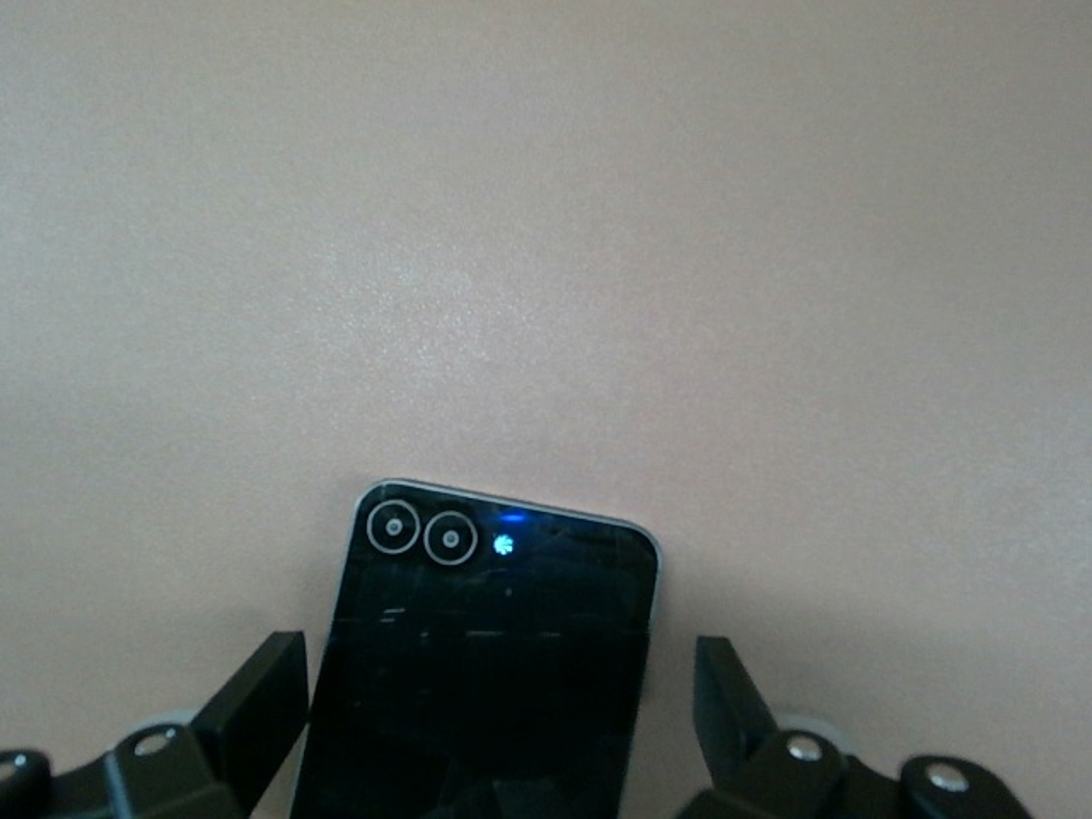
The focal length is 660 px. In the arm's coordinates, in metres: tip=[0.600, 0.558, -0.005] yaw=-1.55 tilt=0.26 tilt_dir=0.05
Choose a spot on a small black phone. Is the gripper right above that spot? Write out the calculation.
Small black phone: at (483, 673)
Where the gripper would land: (506, 652)
Offset right in the picture ≈ -0.005 m
Offset up in the picture ≈ -0.002 m
Picture right, in the arm's axes = (cos(yaw), sin(yaw)) = (cos(-1.55), sin(-1.55)) = (0.021, -1.000)
Picture up, in the arm's axes = (-sin(yaw), cos(yaw)) = (1.000, 0.021)
Move = offset right × picture right + offset up × picture up = -0.005 × (0.021, -1.000) + (-0.002) × (1.000, 0.021) = (-0.002, 0.005) m
New position = tip + move = (0.600, 0.558) + (-0.002, 0.005) = (0.598, 0.563) m
Length of the move = √((-0.002)² + 0.005²) = 0.005 m
Lined up (within 0.02 m)? 0.005 < 0.02, so yes
